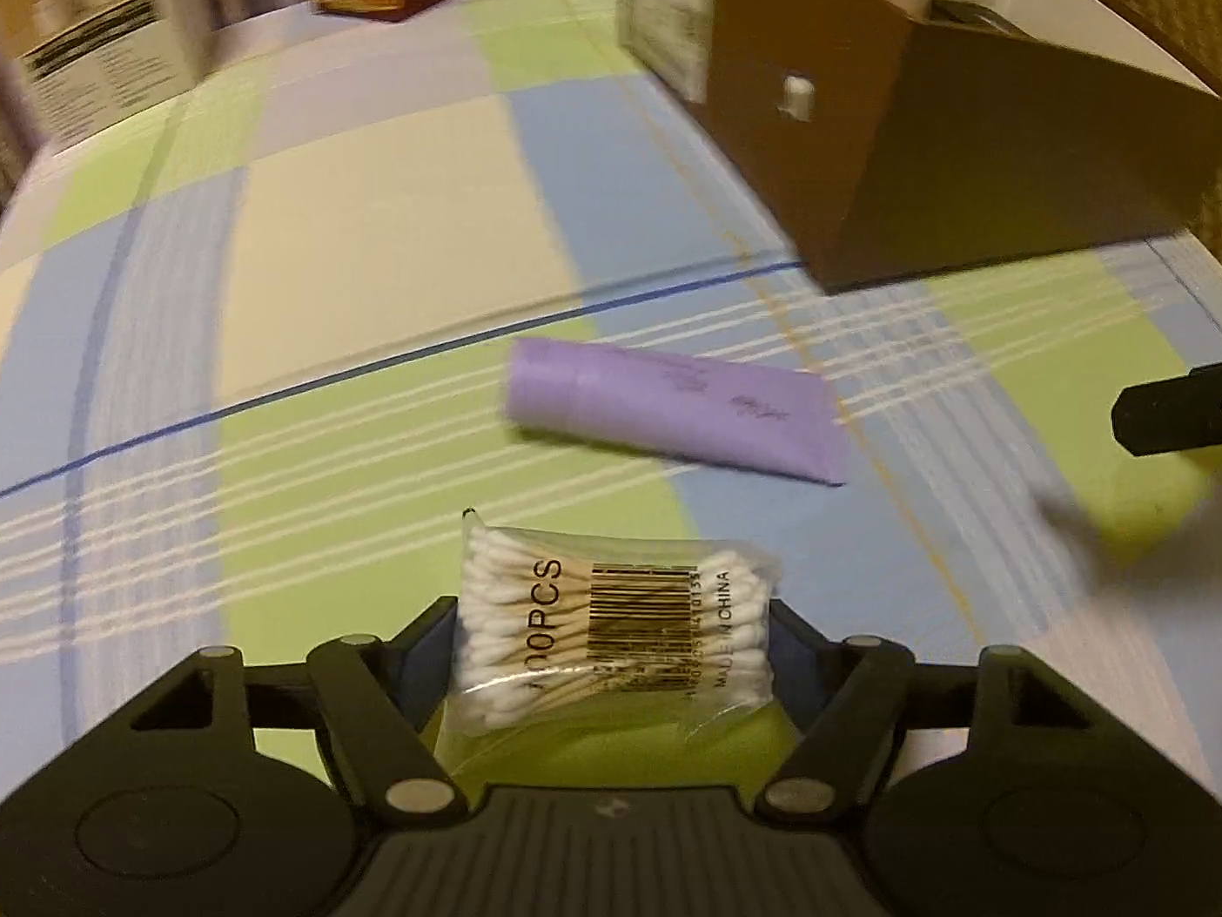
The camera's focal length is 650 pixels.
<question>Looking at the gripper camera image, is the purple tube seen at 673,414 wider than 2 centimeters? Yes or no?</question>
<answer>Yes.</answer>
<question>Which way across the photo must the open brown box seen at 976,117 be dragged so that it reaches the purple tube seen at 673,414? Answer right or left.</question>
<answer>Left.</answer>
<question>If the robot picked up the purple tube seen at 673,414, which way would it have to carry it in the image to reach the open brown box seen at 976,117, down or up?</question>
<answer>Up.</answer>
